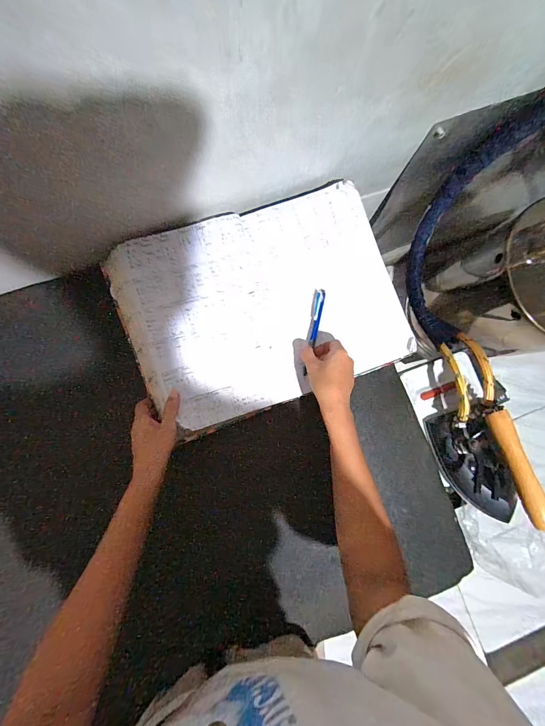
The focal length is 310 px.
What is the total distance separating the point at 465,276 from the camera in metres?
1.055

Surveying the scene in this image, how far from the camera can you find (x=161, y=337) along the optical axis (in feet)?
1.535

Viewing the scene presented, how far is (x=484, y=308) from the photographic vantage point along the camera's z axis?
1.055m

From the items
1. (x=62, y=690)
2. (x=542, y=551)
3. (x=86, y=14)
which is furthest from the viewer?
(x=542, y=551)

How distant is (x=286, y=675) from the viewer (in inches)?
9.95

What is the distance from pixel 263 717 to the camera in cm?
22.1

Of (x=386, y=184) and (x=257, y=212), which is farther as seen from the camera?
(x=386, y=184)

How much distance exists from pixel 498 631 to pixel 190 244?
1796 millimetres

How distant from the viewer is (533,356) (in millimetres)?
1318

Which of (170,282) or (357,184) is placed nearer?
(170,282)

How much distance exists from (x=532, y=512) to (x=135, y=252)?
0.687 m

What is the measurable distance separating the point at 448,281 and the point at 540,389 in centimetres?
71.4

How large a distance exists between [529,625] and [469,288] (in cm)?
135.6

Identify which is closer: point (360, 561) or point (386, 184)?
point (360, 561)

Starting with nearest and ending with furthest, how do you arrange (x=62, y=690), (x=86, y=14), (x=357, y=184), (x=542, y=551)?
(x=62, y=690) → (x=86, y=14) → (x=357, y=184) → (x=542, y=551)

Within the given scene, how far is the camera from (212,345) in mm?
478

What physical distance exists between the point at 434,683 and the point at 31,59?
81.1 cm

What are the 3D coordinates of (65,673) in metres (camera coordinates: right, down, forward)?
(-0.195, 0.293, 0.293)

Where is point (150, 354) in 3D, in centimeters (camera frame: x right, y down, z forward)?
(-18.4, -1.3, 46.6)

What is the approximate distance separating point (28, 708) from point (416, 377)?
2.078 feet

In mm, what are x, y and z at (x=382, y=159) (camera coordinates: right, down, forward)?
(190, -353, 538)

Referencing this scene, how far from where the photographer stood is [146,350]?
1.528ft

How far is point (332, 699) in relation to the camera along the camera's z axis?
9.03 inches
